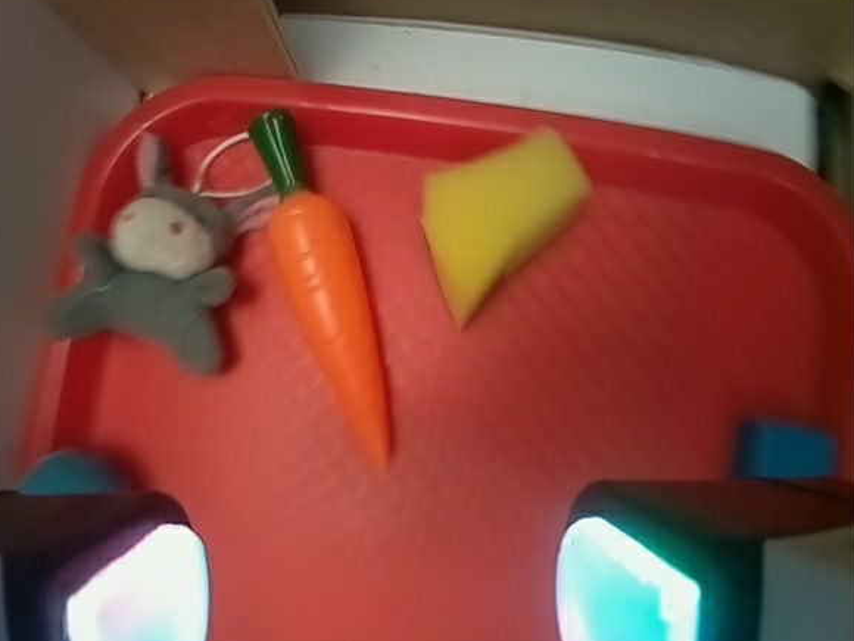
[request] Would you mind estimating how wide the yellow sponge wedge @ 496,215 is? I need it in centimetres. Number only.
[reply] 3.9
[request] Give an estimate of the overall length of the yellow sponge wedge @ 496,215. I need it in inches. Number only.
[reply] 2.3
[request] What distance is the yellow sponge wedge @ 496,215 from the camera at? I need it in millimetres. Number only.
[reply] 149
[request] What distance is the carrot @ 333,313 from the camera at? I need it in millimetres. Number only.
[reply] 165
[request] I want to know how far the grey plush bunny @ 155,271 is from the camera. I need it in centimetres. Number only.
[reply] 16.3
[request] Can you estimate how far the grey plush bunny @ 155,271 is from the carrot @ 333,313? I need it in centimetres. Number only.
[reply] 6.2
